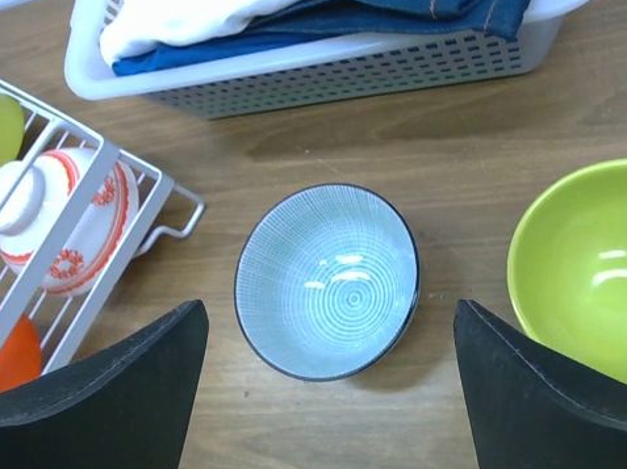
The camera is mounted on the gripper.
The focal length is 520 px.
Between the spot at pixel (510,277) and the pale grey bowl seen at (326,280), the one that lies farther from the camera is the pale grey bowl seen at (326,280).
The estimated depth of the spot at pixel (172,302) from the camera is 401 mm.
Measured from the camera, the spot at pixel (92,250) is 356 mm away.
The camera depth at the spot at pixel (488,19) is 223 mm.
